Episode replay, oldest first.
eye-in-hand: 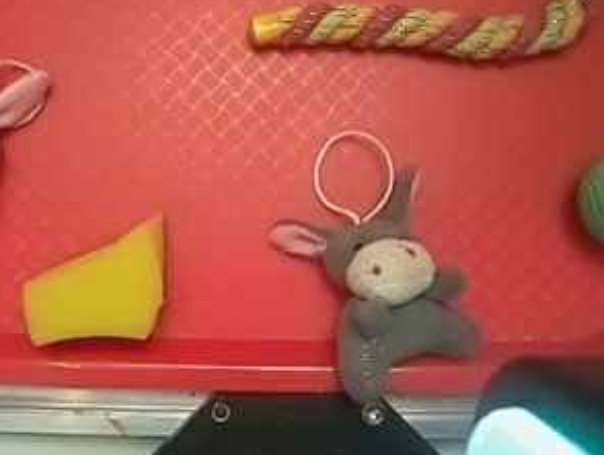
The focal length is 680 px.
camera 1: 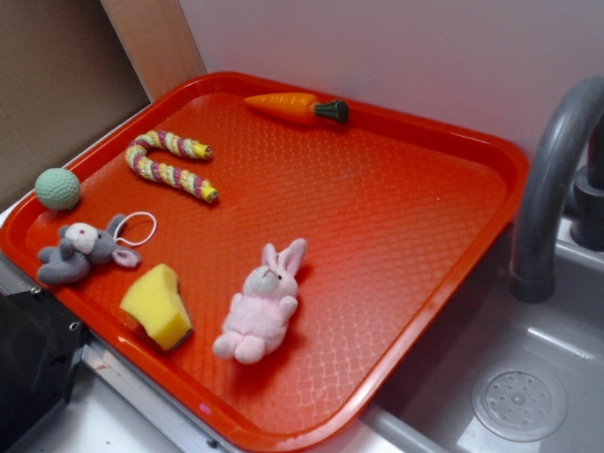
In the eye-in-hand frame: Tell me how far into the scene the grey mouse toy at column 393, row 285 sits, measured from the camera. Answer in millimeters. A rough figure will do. 253 millimeters from the camera.
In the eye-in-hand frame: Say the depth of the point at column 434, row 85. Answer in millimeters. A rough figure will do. About 294 millimeters.
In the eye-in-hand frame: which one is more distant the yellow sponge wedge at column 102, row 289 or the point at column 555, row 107 The point at column 555, row 107 is the farther one.
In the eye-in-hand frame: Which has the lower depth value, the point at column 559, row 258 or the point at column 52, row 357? I'd say the point at column 52, row 357.
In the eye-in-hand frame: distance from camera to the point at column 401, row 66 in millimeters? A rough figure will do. Around 293 millimeters.
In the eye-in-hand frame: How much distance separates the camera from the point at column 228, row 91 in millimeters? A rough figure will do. Roughly 282 millimeters.
